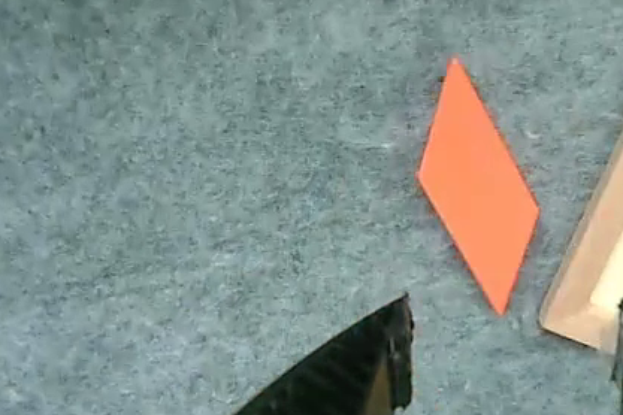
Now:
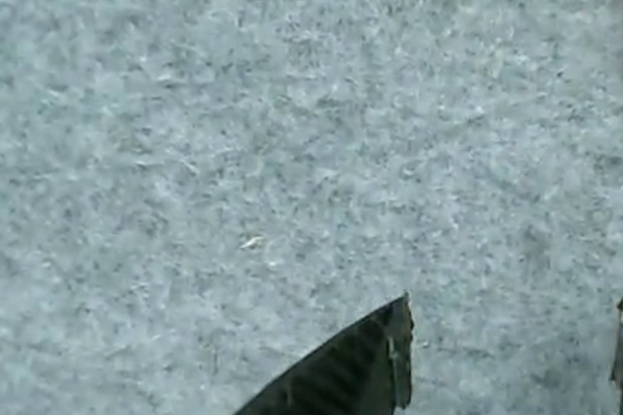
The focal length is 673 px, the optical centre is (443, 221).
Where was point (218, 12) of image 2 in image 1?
[241, 357]
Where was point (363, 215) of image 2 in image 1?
out of view
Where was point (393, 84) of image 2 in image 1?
hidden
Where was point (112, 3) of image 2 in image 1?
[184, 374]
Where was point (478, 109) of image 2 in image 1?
hidden
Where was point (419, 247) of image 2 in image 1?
out of view
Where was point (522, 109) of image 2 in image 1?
[431, 343]
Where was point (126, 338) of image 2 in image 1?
out of view
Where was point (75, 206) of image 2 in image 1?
out of view
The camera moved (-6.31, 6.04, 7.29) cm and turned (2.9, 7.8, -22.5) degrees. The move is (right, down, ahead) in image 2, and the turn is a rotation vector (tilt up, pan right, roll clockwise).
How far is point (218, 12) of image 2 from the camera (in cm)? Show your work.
Same point in image 1: (241, 357)
Lens distortion: small
With the camera's turn undone = (241, 357) rotated by (-2.9, -7.8, 22.5) degrees = (89, 288)
Parallax in y = 288 - 12 = 276 px
Pixels from centre = 288 - 221 = 67 px
Depth = (focal length × move down - pixels from centre × move ahead) / parallax = (673 × 6.04 - 67 × 7.29) / 276 = (4064.92 - 488.43) / 276 = 3576.49 / 276 = 13.0 cm
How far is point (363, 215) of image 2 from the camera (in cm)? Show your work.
Same point in image 1: out of view, so can't triangulate
Estimated depth ≈ 13.8 cm
